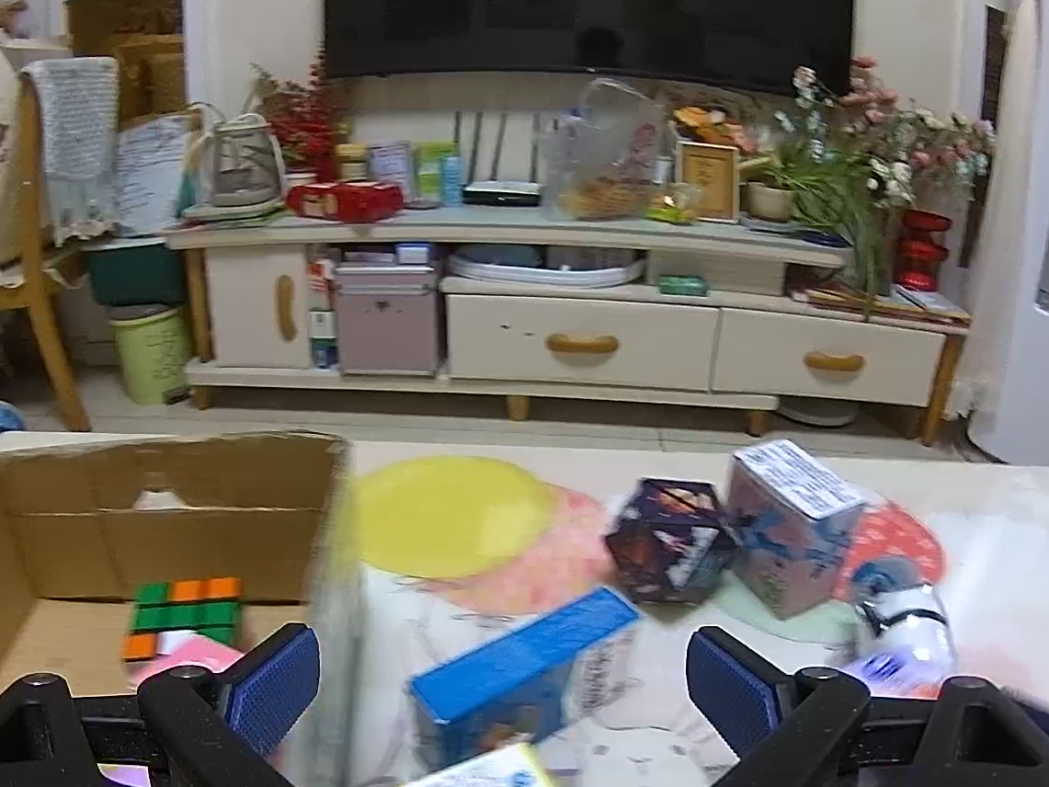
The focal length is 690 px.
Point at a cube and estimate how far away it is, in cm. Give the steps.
Pixel: (674, 545)
Endpoints: (605, 539), (736, 543)
Apparent size = √((736 − 605)² + (543 − 539)²) = 131 px
Real size ≈ 6.6 cm
Distance = focal length × real size / apparent size = 690 × 6.6 / 131 = 34.8 cm
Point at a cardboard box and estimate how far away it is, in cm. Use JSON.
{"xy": [16, 570], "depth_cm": 27.6}
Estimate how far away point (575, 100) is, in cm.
128.5
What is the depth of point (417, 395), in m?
1.41
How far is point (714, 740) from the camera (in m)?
0.27
